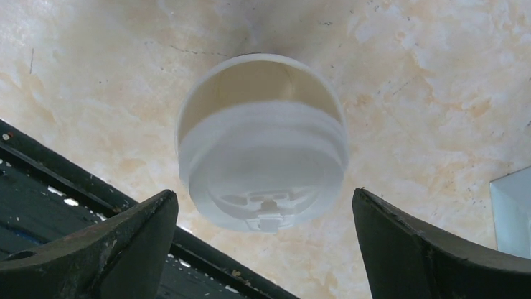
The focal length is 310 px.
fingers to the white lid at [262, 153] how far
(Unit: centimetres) The gap is 2.1 cm.
